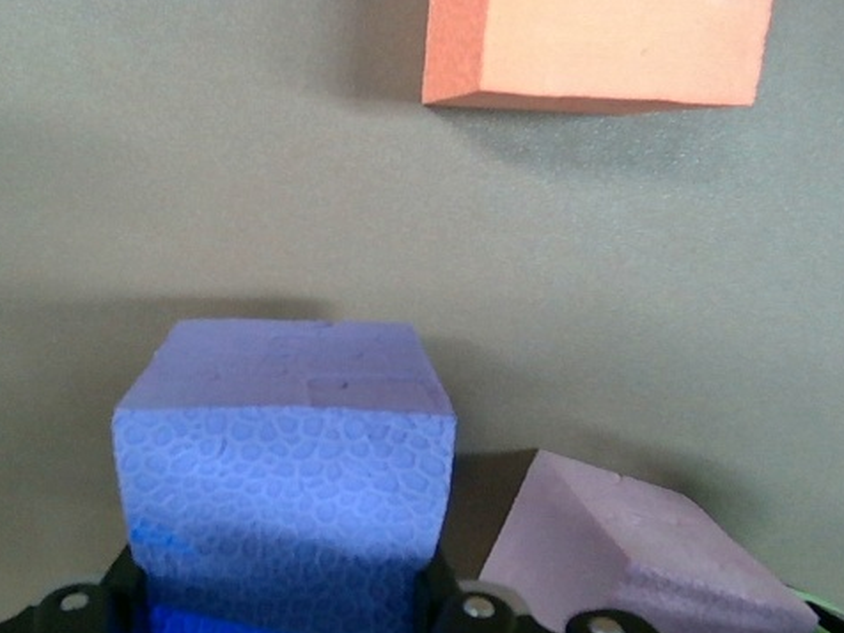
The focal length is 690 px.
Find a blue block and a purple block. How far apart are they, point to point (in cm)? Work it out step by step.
Blue block: pixel (286, 447), depth: about 11.8 cm
Purple block: pixel (594, 538), depth: about 18.4 cm
Gap across the image: about 8.7 cm
Depth gap = 18.4 - 11.8 = 6.6 cm
Distance = sqrt(gap across the image^2 + depth gap^2) = sqrt(8.7^2 + 6.6^2) = 10.9 cm
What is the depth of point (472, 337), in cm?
21.8
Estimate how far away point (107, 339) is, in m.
0.21
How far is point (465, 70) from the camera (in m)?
0.15
